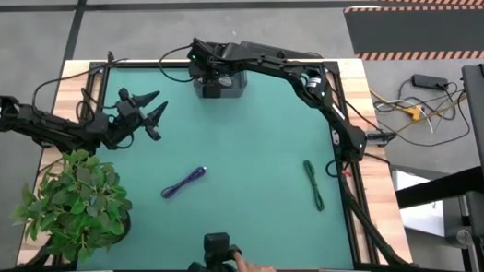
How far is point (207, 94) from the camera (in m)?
0.982
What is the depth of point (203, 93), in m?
0.986
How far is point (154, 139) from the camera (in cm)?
82.8
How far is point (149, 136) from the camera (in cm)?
80.9
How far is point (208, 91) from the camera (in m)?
0.983
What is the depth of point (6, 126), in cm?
71.6
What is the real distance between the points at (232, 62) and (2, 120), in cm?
60.6
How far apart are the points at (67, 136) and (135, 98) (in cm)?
21.6
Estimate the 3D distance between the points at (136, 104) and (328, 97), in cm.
54.3
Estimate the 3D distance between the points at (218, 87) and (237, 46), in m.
0.206
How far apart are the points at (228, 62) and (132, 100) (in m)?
0.307
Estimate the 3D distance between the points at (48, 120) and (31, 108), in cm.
5.0
